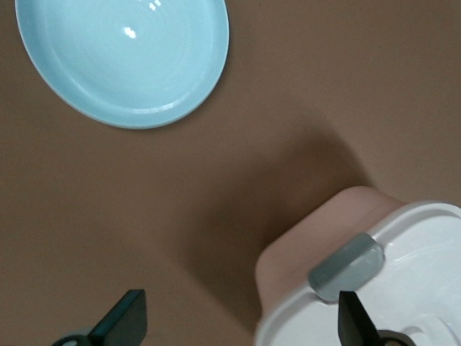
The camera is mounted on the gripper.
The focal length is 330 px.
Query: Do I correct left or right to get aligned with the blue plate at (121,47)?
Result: left
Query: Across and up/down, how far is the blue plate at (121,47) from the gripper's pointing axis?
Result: left 5.0 in / up 7.2 in
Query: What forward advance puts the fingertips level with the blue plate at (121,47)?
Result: roughly 6.7 in
